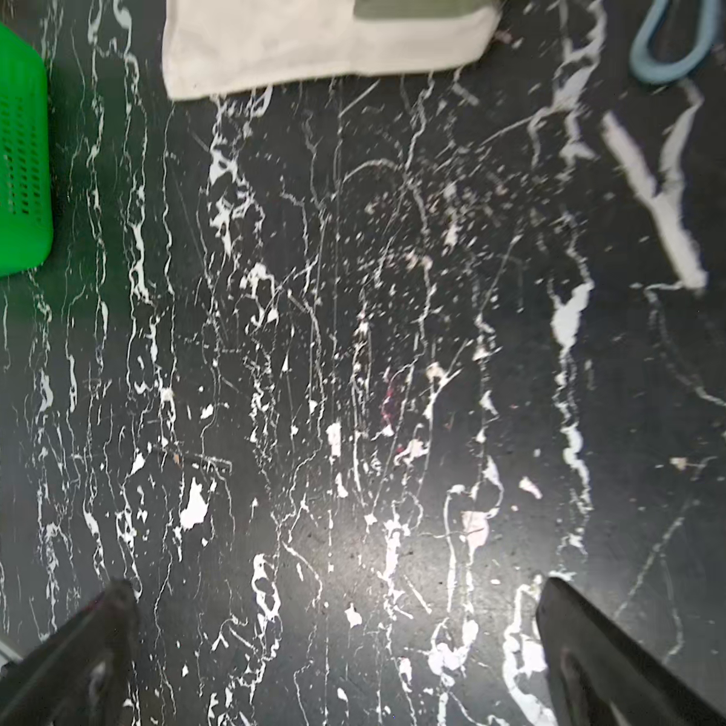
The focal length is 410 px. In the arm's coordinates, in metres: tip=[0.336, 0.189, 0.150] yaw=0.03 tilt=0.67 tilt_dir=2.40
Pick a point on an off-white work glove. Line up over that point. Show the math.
Off-white work glove: at (311, 43)
Going straight down, the gripper lands at: (472, 468)
Gap right in the image ≈ -0.095 m
Gap up in the image ≈ 0.234 m
Image right, in the arm's axes = (cos(yaw), sin(yaw)) = (cos(0.03), sin(0.03)) = (1.000, 0.030)
Image up, in the arm's axes = (-sin(yaw), cos(yaw)) = (-0.030, 1.000)
Move = gap right × image right + gap up × image up = -0.095 × (1.000, 0.030) + 0.234 × (-0.030, 1.000) = (-0.102, 0.231) m
New position = tip + move = (0.336, 0.189) + (-0.102, 0.231) = (0.234, 0.420) m
Length of the move = √((-0.102)² + 0.231²) = 0.253 m
Lined up before the move (within 0.02 m)? 0.253 ≥ 0.02, so no
